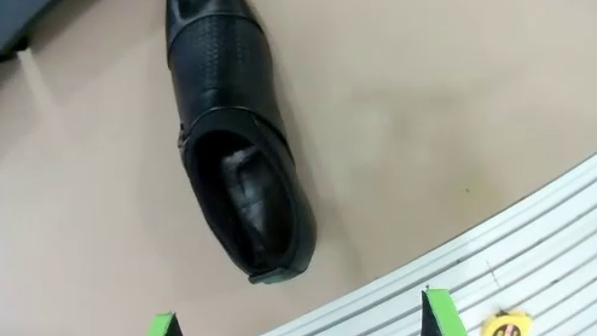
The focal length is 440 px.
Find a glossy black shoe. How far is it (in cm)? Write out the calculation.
Position in the image: (236, 154)
Edges: (180, 134), (279, 109)
Span in pixels = sqrt((279 - 180)^2 + (134 - 109)^2) = 102 px
Actual span: about 7.3 cm
Distance from the camera = focal length * actual span / span in pixels = 440 * 7.3 / 102 = 31.5 cm
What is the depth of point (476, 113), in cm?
34.3
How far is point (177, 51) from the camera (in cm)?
32.8
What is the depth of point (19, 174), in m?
0.423
